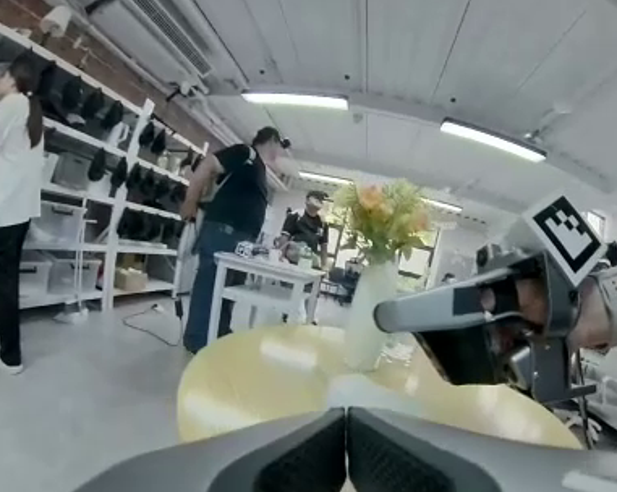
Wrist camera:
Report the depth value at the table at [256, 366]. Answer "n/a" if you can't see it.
Estimated at 0.34 meters.

